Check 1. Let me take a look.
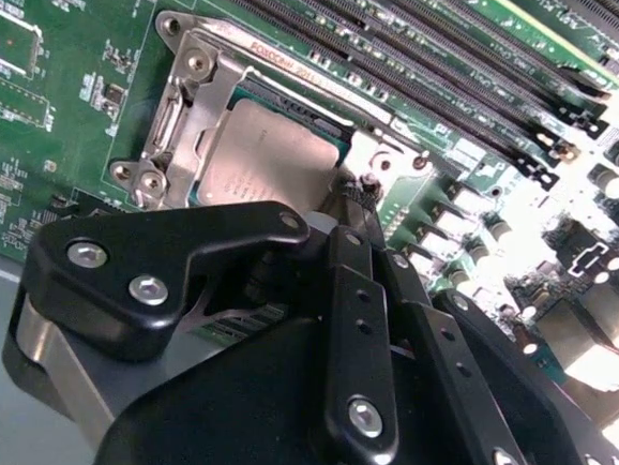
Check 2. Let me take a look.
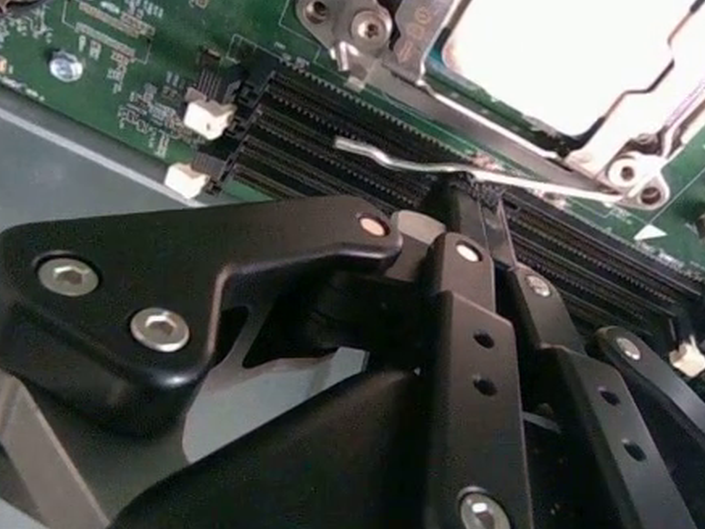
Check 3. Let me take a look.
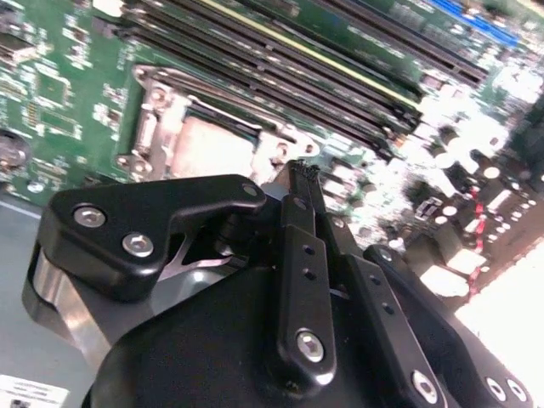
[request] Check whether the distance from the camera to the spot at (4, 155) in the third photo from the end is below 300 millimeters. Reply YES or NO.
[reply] YES.
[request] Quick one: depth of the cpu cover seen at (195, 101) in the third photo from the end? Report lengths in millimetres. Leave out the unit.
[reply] 139
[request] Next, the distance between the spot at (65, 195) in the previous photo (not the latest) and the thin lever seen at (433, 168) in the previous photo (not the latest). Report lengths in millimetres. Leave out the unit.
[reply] 93
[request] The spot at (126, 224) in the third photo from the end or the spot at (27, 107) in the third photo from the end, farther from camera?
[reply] spot at (27, 107) in the third photo from the end
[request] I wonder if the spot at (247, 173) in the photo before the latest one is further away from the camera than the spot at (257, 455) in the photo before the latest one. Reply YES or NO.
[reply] YES.
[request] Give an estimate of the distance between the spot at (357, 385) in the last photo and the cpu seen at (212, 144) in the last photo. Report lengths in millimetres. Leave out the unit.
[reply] 139
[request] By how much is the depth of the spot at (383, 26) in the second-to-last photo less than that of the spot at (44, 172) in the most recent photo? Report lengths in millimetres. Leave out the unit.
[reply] 74
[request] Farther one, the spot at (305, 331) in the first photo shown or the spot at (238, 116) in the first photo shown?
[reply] spot at (238, 116) in the first photo shown
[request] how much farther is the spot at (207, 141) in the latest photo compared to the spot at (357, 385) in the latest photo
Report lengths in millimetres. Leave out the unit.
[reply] 110
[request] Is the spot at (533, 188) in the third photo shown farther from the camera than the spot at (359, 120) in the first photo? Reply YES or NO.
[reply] YES.
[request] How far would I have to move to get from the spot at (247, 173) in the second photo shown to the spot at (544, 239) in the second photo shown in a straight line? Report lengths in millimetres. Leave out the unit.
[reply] 83
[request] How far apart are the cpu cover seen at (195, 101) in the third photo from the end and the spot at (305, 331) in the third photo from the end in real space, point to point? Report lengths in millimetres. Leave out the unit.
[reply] 90
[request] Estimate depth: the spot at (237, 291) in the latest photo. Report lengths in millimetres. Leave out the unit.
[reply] 77
